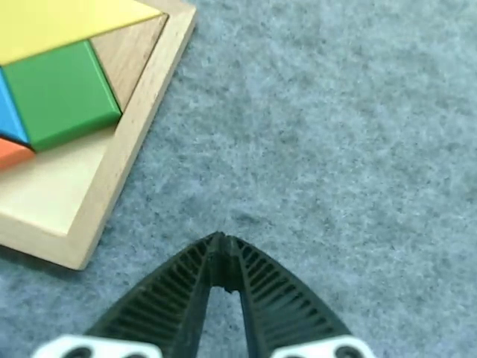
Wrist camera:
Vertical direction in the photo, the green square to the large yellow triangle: up.
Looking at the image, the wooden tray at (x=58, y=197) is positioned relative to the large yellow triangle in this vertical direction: down.
